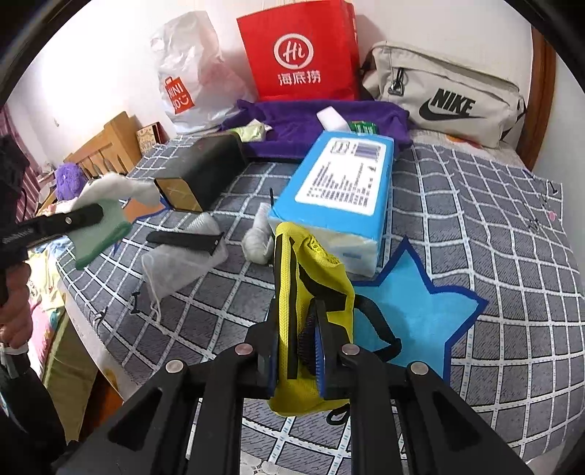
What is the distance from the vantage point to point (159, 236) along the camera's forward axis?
0.864 ft

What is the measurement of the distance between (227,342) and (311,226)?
11.9 cm

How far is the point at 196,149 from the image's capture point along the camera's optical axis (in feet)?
0.91

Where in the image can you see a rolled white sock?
(255,237)

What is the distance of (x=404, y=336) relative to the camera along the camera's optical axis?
0.15m

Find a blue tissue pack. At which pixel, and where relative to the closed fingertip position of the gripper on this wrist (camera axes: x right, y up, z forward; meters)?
[340,190], offset (0.034, 0.084, 0.049)

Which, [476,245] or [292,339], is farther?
[476,245]

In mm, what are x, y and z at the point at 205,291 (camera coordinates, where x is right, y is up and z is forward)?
(-90, -42, 205)

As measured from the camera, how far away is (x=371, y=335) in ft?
0.51

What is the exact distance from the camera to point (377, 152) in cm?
20.4

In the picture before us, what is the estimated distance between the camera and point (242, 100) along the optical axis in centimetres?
41.5

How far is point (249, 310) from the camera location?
0.19 m

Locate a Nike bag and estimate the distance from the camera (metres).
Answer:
(445, 95), 0.275 metres

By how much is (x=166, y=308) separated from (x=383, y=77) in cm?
52.7

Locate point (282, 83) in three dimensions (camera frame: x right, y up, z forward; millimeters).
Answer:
(-33, 365, 398)

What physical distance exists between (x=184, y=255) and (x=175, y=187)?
9.2 centimetres

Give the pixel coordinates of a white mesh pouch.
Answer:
[183, 256]

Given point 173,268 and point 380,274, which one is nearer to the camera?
point 380,274

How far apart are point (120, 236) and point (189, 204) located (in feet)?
0.42

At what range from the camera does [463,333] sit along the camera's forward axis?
0.439 ft

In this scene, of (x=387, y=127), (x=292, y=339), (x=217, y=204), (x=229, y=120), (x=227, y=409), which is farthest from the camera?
(x=229, y=120)
